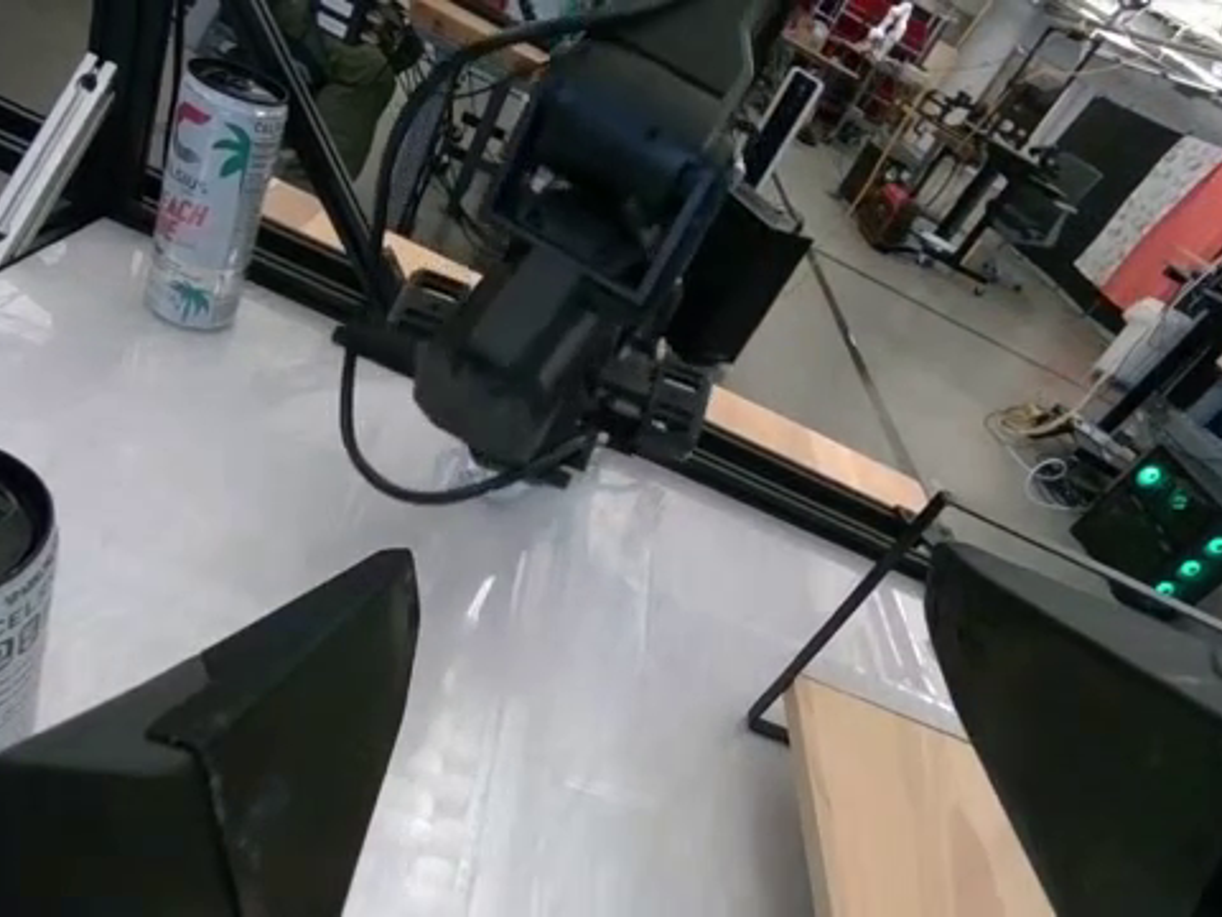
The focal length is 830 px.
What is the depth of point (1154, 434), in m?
3.601
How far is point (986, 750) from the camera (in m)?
0.092
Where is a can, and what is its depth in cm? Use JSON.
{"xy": [230, 103], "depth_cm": 44.8}
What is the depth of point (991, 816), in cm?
43.4
